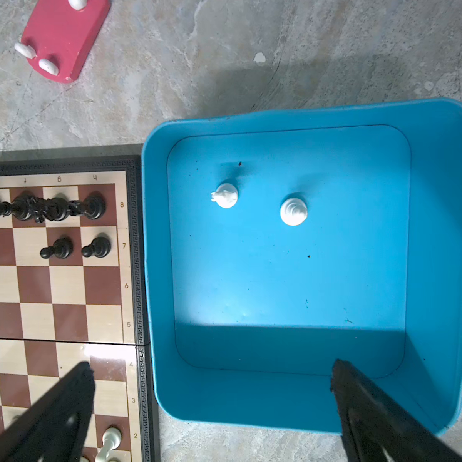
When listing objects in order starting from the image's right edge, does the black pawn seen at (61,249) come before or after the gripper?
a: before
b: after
b
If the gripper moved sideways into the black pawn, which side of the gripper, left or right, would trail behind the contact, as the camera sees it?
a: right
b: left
a
